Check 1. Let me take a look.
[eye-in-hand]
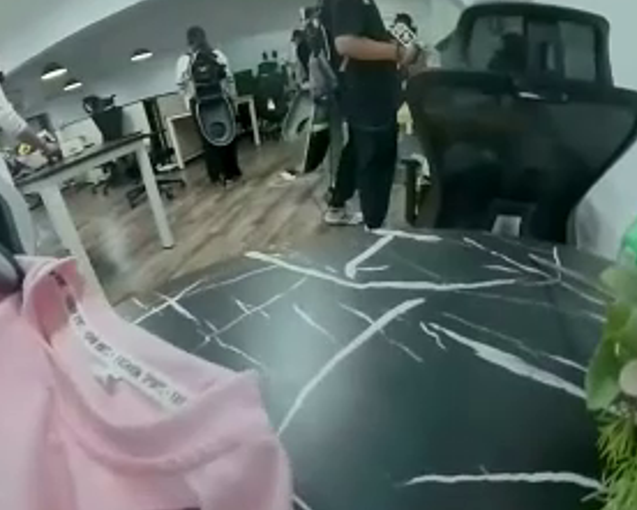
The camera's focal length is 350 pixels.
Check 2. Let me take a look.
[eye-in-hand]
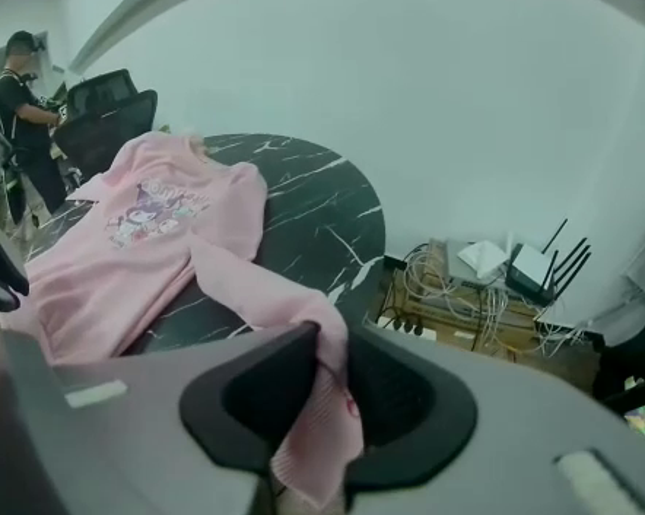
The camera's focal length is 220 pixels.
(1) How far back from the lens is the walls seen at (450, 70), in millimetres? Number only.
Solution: 442
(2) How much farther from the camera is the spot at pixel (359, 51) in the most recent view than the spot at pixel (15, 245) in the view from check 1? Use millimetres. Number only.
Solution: 307
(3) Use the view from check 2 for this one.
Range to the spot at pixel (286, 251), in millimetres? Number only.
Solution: 293
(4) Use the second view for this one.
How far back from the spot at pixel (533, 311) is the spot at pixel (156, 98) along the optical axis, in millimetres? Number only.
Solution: 165
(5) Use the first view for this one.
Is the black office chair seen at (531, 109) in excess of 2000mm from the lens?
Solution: no
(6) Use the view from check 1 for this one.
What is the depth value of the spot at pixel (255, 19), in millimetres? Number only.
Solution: 4327
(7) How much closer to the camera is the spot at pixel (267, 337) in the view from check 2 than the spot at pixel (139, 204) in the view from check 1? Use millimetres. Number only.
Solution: 3278
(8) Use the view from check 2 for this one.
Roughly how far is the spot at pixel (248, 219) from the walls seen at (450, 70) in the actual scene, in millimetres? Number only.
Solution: 703
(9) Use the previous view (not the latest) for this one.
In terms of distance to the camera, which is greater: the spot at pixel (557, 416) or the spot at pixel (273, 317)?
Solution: spot at pixel (273, 317)
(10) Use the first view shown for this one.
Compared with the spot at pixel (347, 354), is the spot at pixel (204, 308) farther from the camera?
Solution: yes
